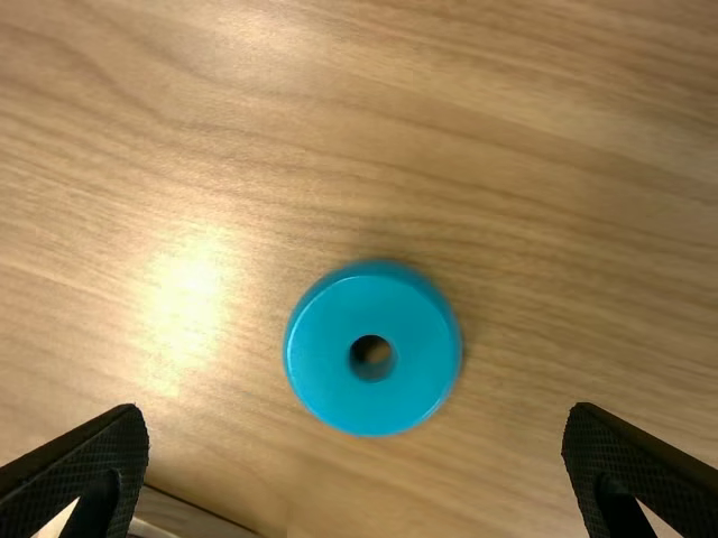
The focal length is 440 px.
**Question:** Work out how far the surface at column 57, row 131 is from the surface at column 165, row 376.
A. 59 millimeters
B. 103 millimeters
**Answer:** B.

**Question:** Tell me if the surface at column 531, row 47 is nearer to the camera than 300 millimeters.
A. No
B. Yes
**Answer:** B.

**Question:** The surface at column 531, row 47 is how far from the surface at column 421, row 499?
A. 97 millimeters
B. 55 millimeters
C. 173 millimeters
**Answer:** C.

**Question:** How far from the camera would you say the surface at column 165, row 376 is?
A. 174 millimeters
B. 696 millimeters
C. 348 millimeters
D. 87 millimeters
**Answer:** A.

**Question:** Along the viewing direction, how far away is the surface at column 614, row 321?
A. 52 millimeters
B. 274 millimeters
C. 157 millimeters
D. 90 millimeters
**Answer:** C.

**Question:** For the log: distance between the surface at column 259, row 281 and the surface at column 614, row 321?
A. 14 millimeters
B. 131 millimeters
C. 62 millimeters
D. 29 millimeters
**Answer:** B.

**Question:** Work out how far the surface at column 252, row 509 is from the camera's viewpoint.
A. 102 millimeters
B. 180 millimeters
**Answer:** B.

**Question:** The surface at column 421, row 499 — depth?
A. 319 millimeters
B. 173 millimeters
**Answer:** B.

